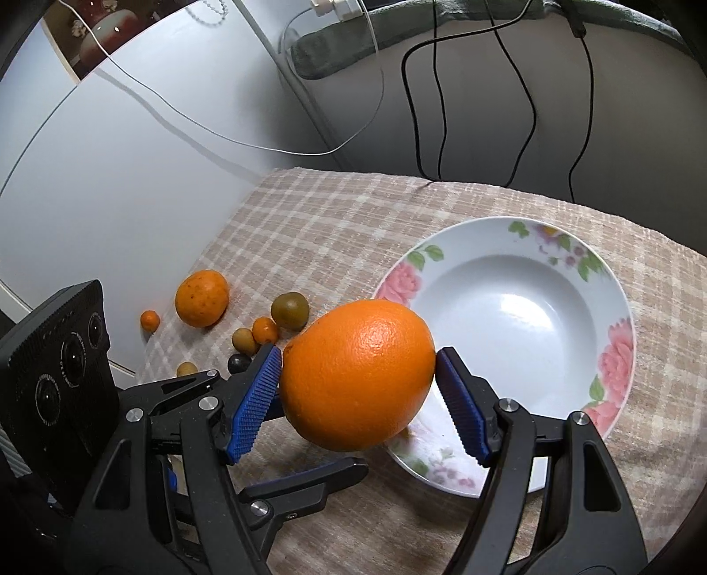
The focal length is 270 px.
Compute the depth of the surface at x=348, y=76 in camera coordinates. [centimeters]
The surface at x=348, y=76 lies at roughly 35.2 centimeters from the camera.
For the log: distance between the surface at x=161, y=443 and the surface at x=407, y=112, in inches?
The 3D distance between the surface at x=161, y=443 and the surface at x=407, y=112 comes to 17.9 inches.
